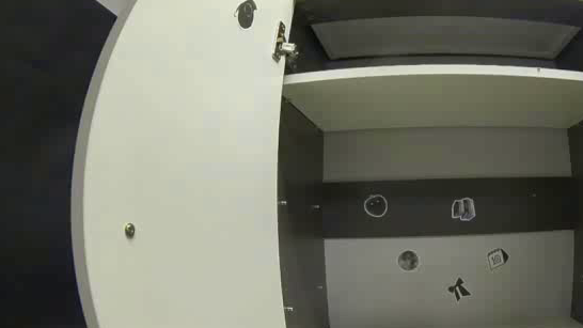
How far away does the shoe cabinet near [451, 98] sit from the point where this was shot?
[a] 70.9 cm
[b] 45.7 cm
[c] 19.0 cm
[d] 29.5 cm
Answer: b
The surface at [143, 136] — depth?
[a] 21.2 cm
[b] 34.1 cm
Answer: a
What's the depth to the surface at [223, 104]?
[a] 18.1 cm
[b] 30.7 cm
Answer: b
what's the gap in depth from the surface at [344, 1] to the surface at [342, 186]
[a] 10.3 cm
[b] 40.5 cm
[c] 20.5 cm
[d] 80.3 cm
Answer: c
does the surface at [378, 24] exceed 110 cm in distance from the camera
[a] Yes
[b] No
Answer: b
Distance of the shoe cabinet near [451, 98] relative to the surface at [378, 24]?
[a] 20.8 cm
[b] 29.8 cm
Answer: a
